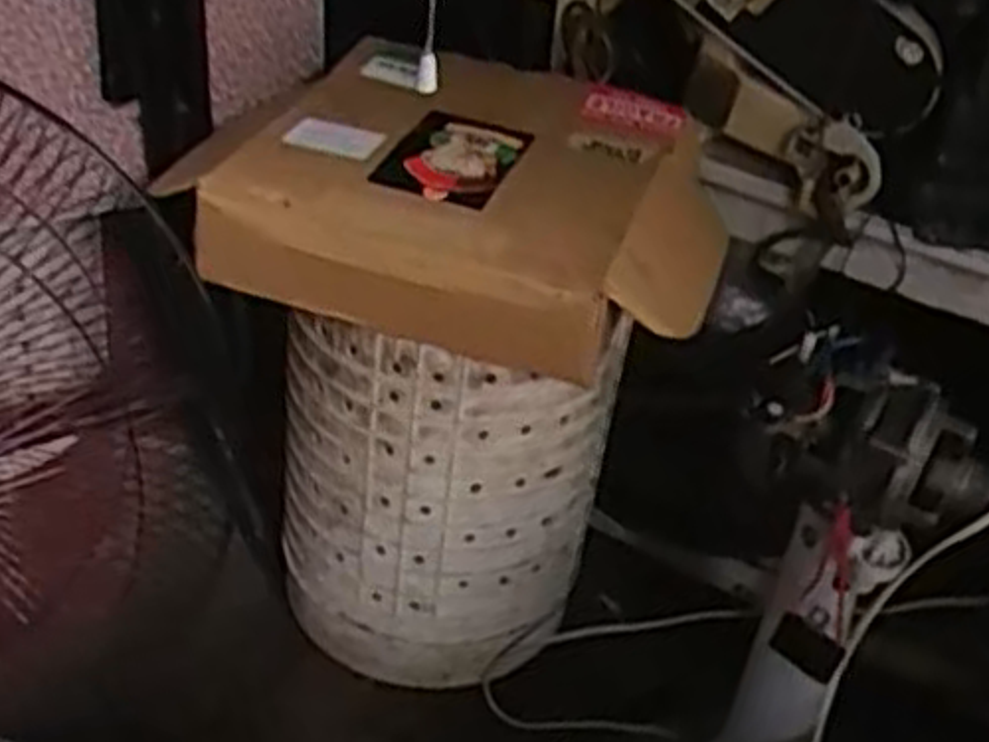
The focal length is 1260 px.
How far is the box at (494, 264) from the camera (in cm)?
86.5
